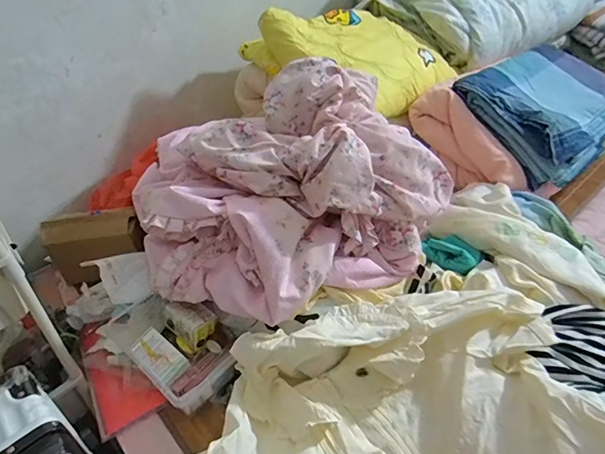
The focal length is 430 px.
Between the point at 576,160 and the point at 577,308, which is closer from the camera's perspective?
the point at 577,308

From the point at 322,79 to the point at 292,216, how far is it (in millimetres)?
227

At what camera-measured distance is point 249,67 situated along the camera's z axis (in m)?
0.96

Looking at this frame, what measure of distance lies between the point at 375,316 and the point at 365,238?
0.12 m

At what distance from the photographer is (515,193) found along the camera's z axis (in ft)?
2.78

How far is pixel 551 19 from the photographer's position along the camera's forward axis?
1147 millimetres

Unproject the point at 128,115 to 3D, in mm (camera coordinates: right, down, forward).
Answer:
(-421, -270, 1013)

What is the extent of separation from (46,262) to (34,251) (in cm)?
3.3

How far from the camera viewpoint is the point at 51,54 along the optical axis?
84.9 cm

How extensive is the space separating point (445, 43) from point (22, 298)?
105.7 cm

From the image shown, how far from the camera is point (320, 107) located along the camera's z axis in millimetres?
666

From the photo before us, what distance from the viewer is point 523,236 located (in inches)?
29.59

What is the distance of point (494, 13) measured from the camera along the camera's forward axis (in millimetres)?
1074

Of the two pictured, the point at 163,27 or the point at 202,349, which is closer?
the point at 202,349

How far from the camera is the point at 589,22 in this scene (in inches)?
48.57

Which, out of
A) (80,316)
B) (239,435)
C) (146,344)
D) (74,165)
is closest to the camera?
(239,435)

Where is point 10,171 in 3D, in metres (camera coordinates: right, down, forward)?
(-0.598, -0.113, 0.845)

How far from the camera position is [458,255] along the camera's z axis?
75.5 cm

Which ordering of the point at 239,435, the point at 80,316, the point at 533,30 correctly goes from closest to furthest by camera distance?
the point at 239,435 < the point at 80,316 < the point at 533,30

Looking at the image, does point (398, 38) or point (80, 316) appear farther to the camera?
point (398, 38)

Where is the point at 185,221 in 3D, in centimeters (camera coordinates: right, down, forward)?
(-17.8, -0.8, 64.0)

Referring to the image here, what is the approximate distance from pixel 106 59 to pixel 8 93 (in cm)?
21.5

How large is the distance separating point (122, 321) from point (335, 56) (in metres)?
0.67
